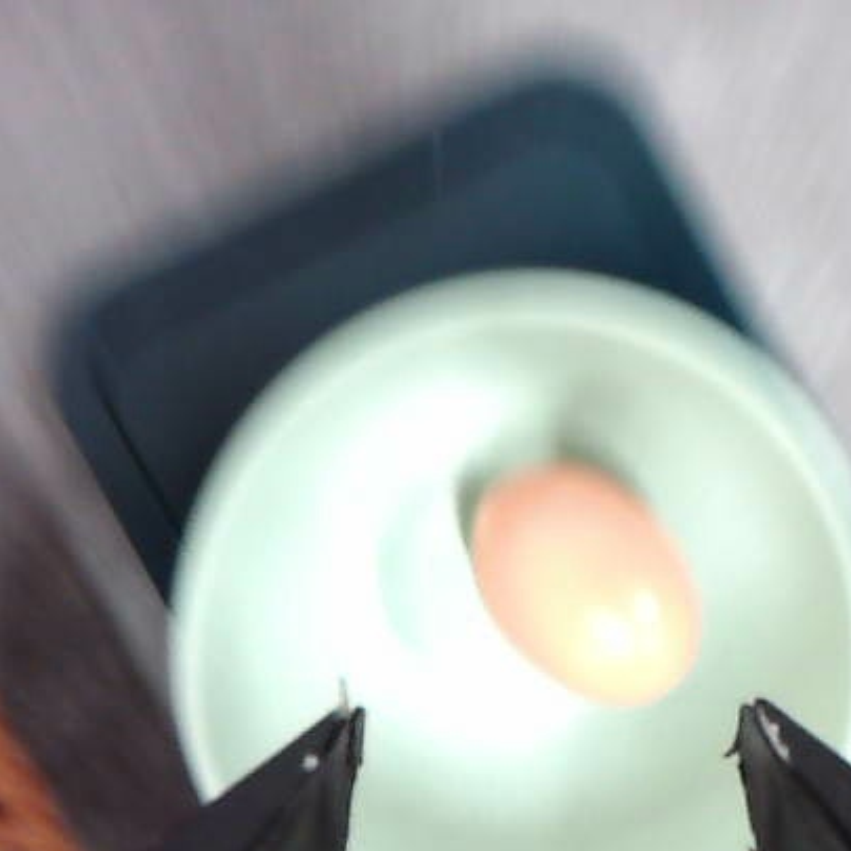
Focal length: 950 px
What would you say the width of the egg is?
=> About 67 millimeters.
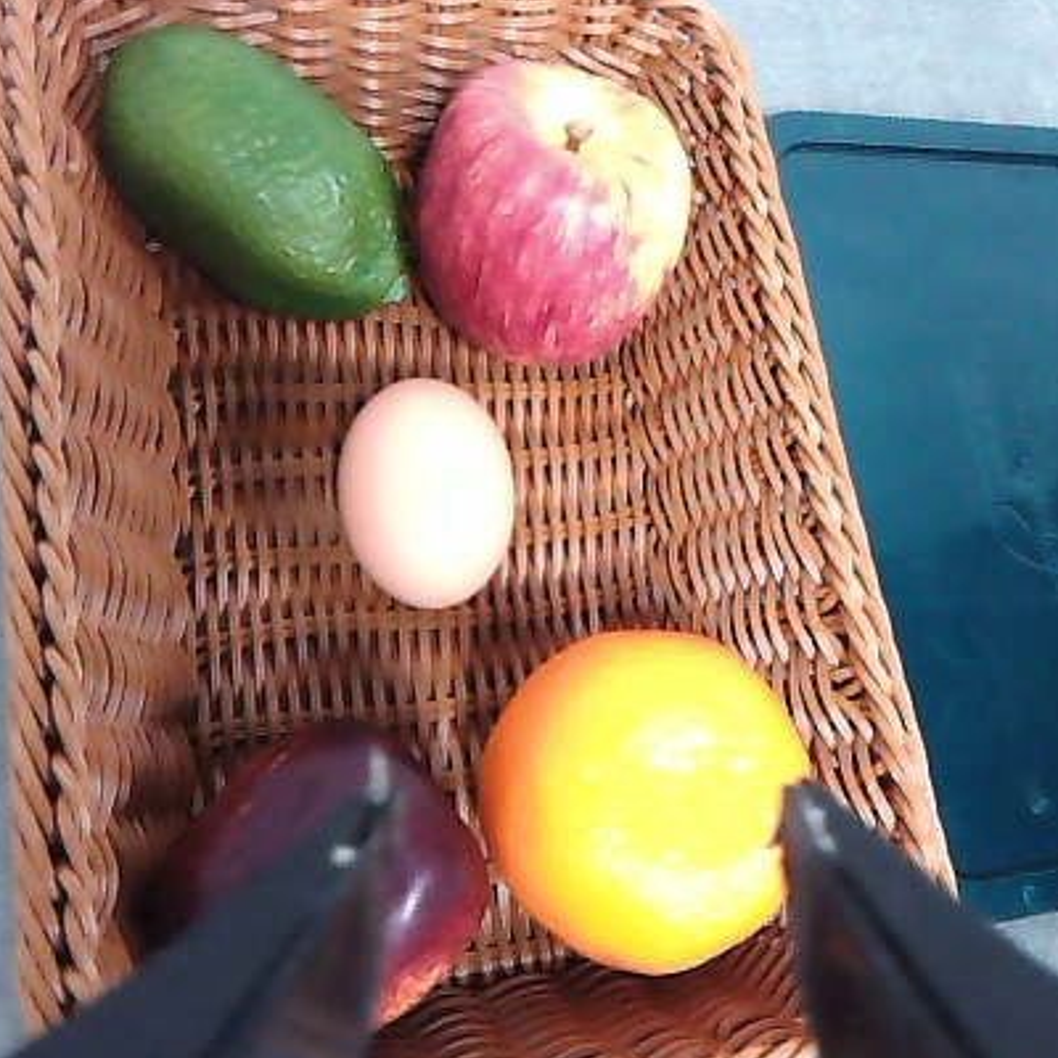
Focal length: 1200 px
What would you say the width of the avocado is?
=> About 52 millimeters.
